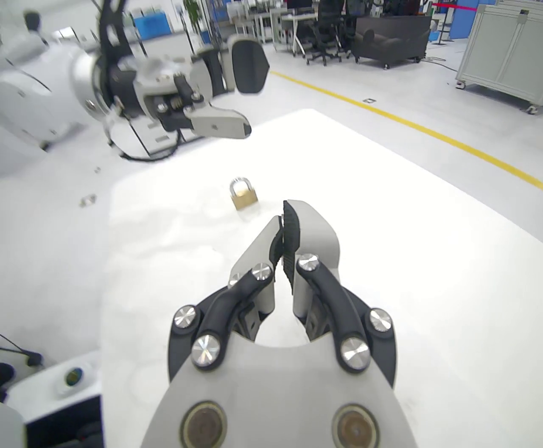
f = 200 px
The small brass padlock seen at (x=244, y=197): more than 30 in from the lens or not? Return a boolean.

false

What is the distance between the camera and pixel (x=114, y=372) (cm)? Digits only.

22.2

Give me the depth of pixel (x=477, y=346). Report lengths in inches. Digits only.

7.4

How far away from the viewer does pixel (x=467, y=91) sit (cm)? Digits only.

213.9

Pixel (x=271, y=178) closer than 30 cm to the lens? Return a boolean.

false

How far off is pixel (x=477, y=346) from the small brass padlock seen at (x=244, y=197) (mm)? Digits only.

361

